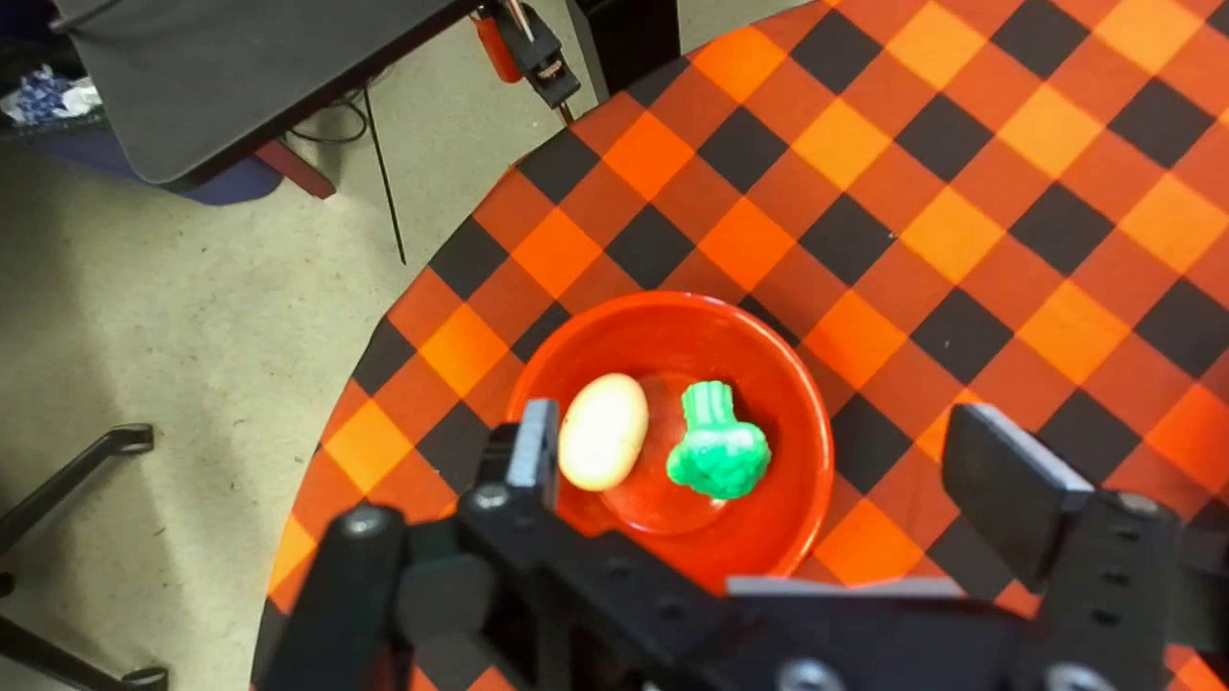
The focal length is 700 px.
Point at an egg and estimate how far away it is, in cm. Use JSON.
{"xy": [603, 428], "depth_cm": 37.2}
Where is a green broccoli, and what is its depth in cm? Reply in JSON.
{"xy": [718, 457], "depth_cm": 33.4}
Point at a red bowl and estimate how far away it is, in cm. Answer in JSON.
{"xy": [676, 339], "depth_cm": 39.2}
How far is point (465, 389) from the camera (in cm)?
43.5
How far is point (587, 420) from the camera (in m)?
0.38
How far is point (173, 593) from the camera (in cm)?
128.1
